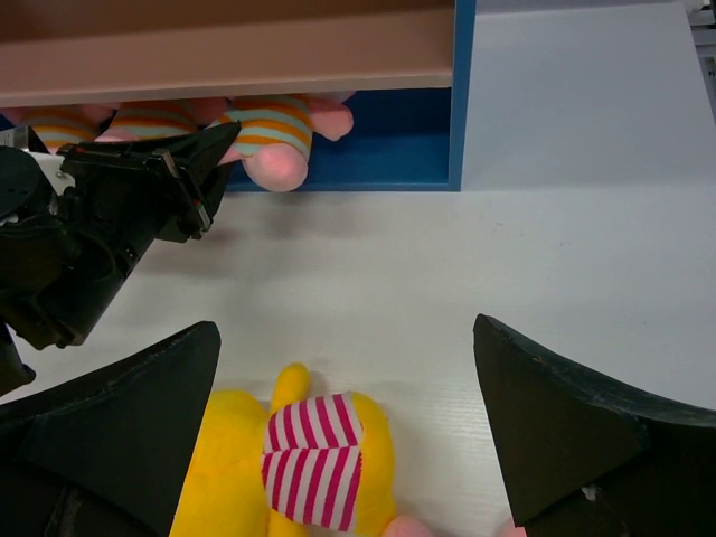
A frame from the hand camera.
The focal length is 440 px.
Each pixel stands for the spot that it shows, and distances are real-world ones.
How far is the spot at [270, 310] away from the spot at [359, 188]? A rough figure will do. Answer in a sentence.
They're about 146 millimeters apart.
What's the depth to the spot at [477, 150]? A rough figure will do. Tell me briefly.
439 millimeters from the camera.
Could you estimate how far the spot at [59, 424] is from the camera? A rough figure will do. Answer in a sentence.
The depth is 72 millimeters.
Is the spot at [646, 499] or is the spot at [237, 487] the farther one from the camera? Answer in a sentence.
The more distant is the spot at [237, 487].
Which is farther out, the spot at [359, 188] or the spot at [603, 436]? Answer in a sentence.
The spot at [359, 188] is the more distant one.
